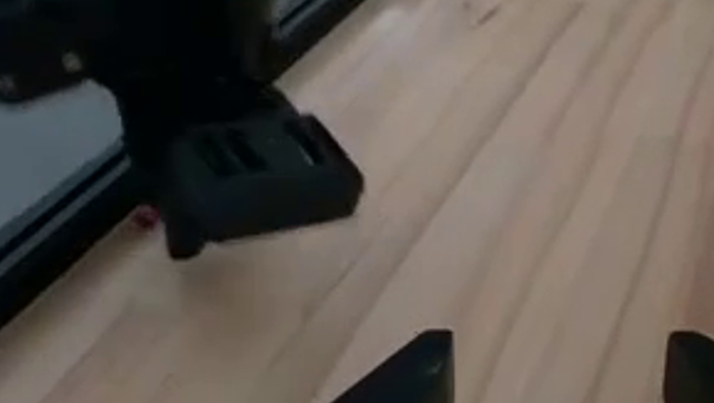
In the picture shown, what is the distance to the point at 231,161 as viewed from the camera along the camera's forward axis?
258mm

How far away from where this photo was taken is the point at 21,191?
1.87m

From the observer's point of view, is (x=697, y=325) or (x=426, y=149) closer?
(x=697, y=325)

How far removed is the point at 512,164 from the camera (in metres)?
0.39

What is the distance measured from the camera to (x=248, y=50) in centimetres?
29.1

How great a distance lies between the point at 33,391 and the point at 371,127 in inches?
7.79

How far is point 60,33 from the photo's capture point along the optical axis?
0.26m

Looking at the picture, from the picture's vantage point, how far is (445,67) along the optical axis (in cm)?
46.2

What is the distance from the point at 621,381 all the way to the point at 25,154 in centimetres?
189.1

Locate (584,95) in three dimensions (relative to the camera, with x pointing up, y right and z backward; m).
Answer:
(0.058, 0.124, -0.426)

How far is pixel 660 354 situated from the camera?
0.943 ft

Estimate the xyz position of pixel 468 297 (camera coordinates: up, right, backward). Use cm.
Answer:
(-3.9, 4.6, -32.3)

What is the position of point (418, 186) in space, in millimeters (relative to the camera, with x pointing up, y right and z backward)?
(7, 30, -381)

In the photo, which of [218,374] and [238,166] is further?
[218,374]

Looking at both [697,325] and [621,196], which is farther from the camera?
[621,196]

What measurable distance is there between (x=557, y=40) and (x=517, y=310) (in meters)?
0.22

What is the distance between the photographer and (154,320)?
33.5 centimetres

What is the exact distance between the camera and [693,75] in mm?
431

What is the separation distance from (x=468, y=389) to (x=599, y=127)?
0.584 ft

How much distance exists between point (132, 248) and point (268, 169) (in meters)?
0.14

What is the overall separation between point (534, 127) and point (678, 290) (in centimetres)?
12.9

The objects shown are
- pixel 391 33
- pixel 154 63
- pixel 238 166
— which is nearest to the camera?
pixel 238 166

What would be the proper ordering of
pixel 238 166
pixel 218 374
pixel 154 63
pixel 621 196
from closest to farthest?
pixel 238 166
pixel 154 63
pixel 218 374
pixel 621 196
